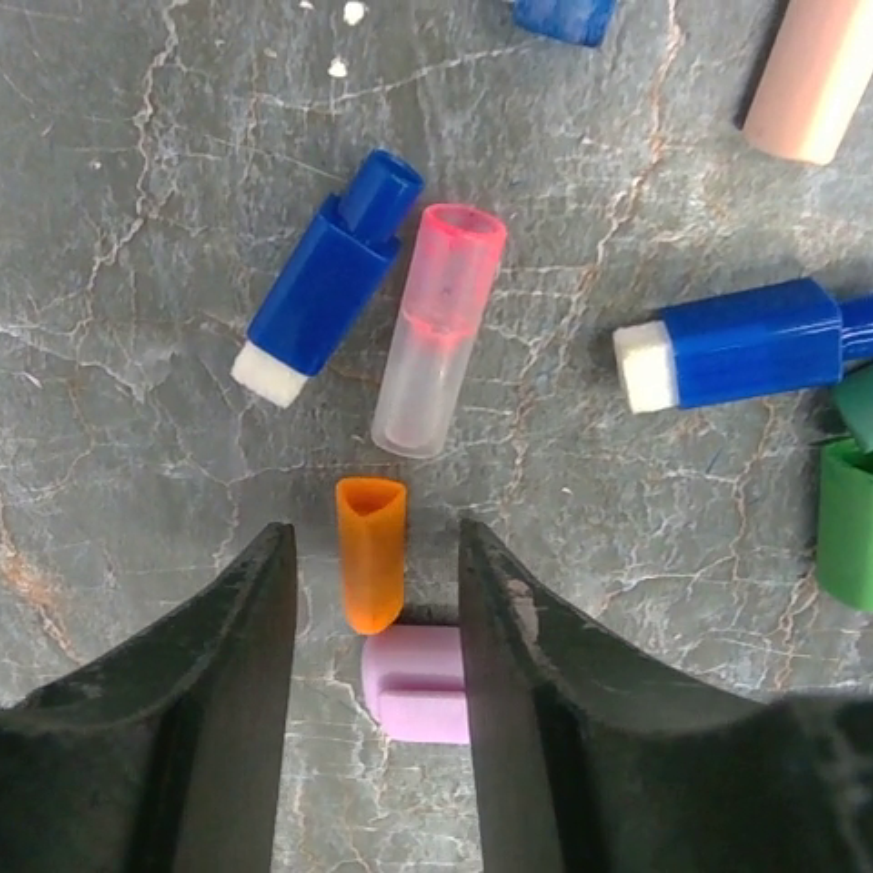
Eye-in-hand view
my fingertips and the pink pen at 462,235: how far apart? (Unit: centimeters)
6.3 centimetres
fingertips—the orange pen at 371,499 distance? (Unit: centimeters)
0.9 centimetres
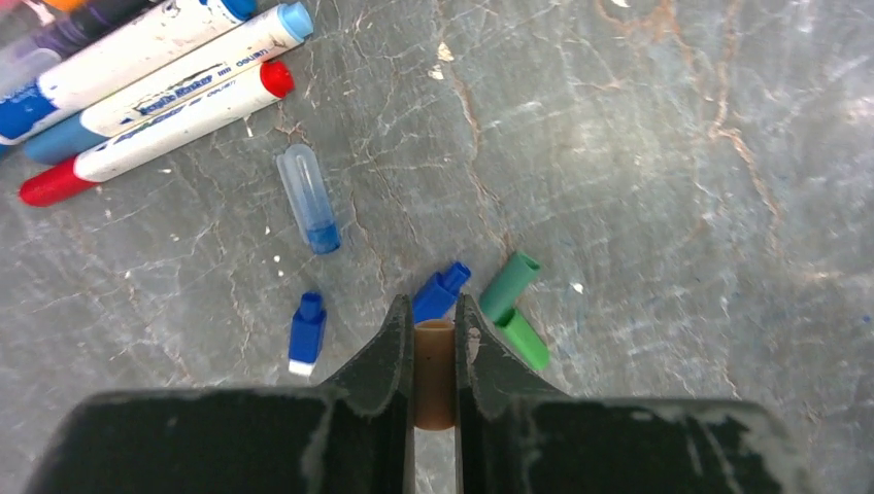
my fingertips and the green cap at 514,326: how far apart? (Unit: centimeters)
5.7 centimetres
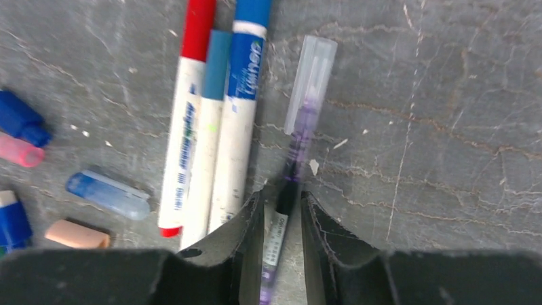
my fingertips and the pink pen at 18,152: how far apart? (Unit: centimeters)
14.3 centimetres
